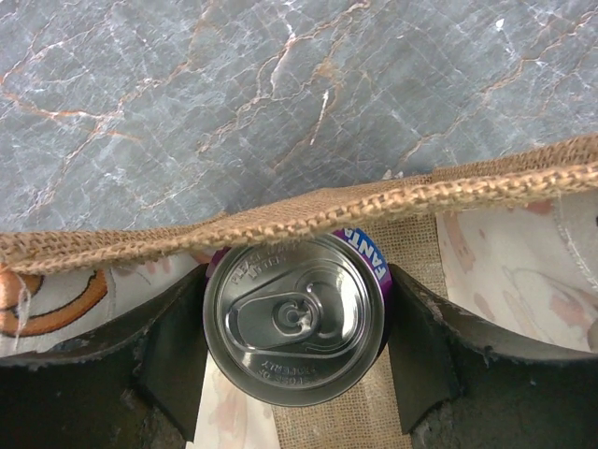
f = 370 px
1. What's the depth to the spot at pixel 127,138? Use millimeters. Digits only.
222
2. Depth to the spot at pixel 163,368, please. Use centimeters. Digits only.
8.7
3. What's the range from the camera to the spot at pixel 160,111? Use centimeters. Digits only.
22.1
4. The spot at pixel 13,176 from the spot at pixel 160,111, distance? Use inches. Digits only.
4.0
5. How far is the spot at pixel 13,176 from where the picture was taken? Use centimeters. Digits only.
22.6
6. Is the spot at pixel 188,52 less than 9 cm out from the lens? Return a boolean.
false
